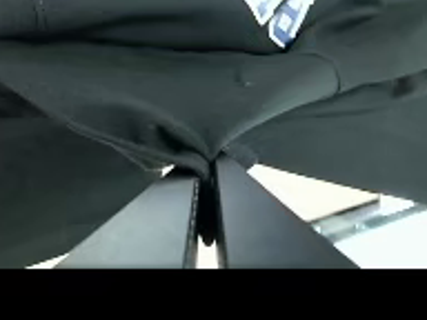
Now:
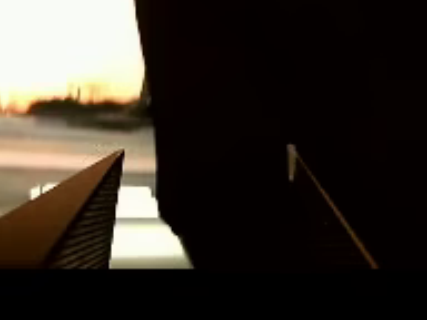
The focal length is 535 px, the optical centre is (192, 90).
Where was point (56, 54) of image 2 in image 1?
out of view
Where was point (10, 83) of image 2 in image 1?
out of view
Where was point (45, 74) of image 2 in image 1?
out of view
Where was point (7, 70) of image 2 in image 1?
out of view
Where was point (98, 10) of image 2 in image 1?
out of view
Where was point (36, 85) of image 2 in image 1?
out of view
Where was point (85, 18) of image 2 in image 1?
out of view
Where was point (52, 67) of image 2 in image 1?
out of view
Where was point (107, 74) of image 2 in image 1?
out of view
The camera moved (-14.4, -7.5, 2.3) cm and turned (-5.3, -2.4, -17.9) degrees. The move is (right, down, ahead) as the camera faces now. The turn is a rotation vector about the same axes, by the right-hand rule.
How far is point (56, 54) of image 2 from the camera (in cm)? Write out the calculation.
Match in image 1: out of view, so can't triangulate
Depth by eye ≈ 24.3 cm
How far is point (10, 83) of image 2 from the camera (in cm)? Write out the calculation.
Match in image 1: out of view, so can't triangulate
Depth by eye ≈ 24.0 cm
